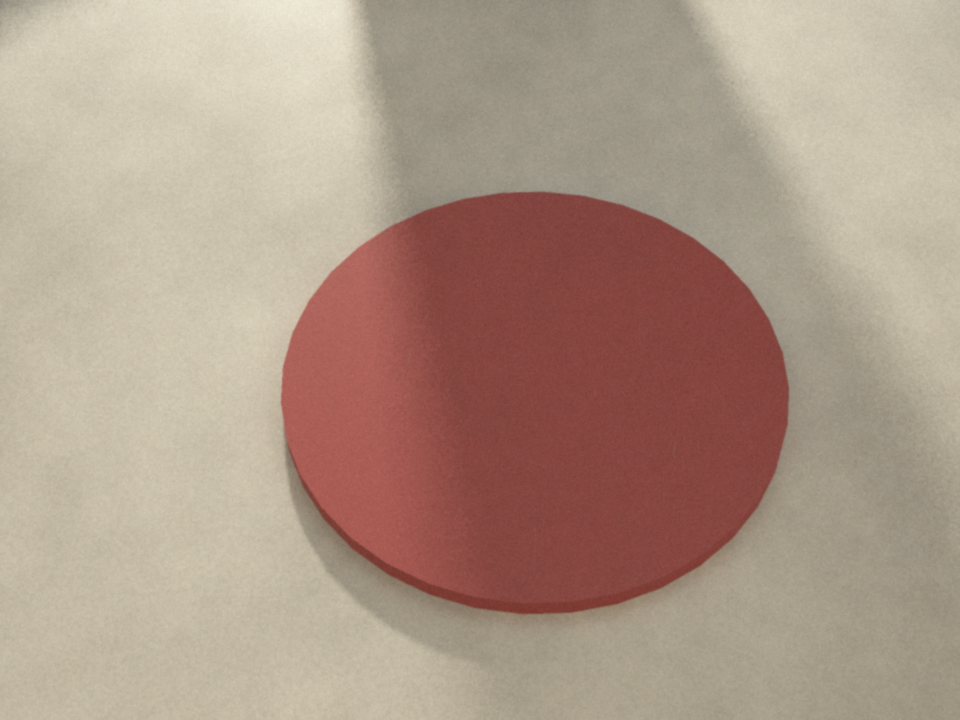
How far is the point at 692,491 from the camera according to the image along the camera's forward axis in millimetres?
279

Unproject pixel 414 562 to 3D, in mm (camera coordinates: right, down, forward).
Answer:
(-11, 35, 271)

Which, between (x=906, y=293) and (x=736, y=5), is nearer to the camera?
(x=906, y=293)

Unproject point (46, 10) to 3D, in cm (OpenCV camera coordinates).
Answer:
(-10.1, -8.1, 36.4)

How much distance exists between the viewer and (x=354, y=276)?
0.31m

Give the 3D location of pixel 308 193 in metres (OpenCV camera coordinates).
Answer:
(-0.036, -0.035, 0.329)

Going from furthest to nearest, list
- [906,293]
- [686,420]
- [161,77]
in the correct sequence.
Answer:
[161,77], [906,293], [686,420]

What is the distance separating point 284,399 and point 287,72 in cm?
9.3

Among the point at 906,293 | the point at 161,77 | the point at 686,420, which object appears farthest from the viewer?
the point at 161,77

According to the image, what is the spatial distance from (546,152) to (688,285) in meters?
0.05

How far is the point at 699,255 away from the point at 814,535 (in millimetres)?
64

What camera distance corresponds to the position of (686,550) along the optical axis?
0.27 meters

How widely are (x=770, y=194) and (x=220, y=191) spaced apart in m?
0.12

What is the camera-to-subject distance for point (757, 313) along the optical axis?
0.30 meters

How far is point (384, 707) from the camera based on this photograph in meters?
0.26

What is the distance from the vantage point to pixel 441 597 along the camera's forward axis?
0.889ft

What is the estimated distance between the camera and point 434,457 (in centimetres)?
28.4

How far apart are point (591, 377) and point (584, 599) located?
4.7 cm

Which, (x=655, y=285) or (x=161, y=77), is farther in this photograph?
(x=161, y=77)

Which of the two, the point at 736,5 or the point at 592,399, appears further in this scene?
the point at 736,5

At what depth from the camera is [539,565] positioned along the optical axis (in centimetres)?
27.0

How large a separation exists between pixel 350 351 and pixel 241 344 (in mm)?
23

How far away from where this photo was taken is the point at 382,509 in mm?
277
